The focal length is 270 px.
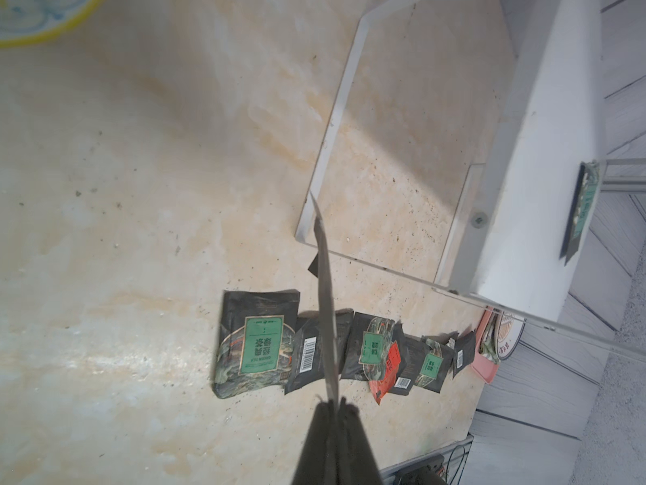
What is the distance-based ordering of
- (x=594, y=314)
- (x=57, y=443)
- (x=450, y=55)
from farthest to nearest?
(x=594, y=314) → (x=450, y=55) → (x=57, y=443)

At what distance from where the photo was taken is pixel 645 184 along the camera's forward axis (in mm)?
642

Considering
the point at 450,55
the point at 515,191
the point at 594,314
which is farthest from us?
the point at 594,314

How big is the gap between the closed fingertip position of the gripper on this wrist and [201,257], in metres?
0.154

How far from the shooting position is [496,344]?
0.604 metres

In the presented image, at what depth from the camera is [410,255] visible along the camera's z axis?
379 mm

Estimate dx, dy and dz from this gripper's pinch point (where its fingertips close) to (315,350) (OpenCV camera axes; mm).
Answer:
(-9, 55, 198)

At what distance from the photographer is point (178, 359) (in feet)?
0.682

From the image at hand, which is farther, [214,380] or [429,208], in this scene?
[429,208]

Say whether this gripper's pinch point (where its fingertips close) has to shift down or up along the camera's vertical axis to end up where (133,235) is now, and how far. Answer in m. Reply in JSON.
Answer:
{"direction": "up", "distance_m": 0.059}

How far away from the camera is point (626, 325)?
60.5 centimetres

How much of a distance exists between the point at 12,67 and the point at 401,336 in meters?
0.425

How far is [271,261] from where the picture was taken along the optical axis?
9.67 inches

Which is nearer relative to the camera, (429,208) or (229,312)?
(229,312)

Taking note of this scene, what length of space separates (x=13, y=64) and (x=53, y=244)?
8.4cm

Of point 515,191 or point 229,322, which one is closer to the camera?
point 515,191

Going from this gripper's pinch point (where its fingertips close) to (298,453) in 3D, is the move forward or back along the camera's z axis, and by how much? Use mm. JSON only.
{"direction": "back", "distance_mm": 19}

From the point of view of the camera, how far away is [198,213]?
0.659ft

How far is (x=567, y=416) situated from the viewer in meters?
0.620

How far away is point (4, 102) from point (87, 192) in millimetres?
47

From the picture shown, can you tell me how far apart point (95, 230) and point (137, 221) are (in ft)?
0.071

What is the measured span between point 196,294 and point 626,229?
0.962 m

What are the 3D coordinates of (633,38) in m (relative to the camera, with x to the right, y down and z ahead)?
(0.475, -0.293, 0.423)

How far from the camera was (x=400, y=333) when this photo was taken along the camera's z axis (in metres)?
0.393

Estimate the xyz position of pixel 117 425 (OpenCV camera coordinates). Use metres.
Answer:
(-0.146, 0.121, 0.188)

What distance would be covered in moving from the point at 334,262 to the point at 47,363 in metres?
0.226

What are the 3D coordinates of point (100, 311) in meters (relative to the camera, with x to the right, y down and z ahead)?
(-0.141, 0.041, 0.173)
